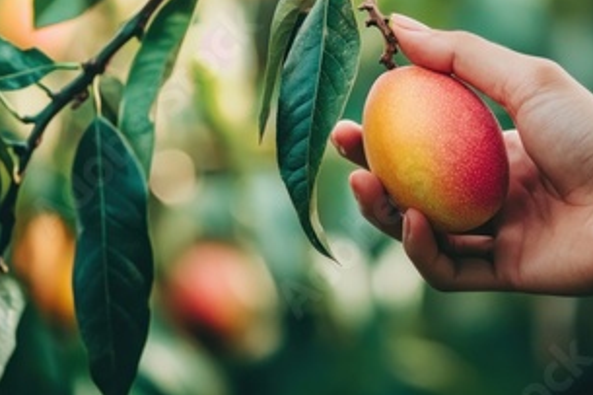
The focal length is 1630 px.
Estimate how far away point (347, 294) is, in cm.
113.7
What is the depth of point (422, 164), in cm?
78.4
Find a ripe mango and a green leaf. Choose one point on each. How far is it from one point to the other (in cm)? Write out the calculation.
Ripe mango: at (436, 148), depth ~ 78.0 cm
Green leaf: at (315, 94), depth ~ 72.8 cm
Gap in the image plane ~ 5.9 cm
Depth gap = 78.0 - 72.8 = 5.2 cm
Distance = sqrt(gap in the image plane**2 + depth gap**2) = sqrt(5.9**2 + 5.2**2) = 7.9 cm
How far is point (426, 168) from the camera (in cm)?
78.3
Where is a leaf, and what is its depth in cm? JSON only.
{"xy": [111, 257], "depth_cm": 81.2}
